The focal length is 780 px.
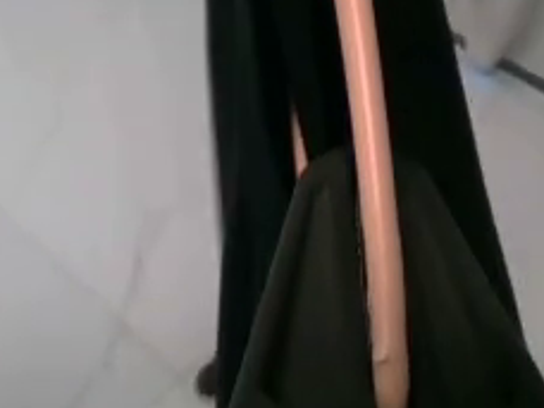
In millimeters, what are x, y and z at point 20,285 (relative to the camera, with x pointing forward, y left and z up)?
(1331, 428, -138)

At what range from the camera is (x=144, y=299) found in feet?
4.290

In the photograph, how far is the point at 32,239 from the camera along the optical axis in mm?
1390

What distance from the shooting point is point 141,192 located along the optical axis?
1448 mm

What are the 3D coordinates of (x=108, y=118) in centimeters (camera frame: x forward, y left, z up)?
(156.0, 32.6, 17.3)

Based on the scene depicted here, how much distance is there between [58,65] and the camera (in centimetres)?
165.6

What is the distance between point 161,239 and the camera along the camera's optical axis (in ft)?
4.535

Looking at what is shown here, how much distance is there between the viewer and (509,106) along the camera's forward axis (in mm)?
1553

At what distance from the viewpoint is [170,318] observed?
1.283 metres

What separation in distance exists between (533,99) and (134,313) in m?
0.899

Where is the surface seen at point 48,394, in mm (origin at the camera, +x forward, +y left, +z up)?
(1211, 345, -296)

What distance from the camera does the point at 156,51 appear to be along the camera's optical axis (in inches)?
65.80

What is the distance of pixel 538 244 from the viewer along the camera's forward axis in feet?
4.429
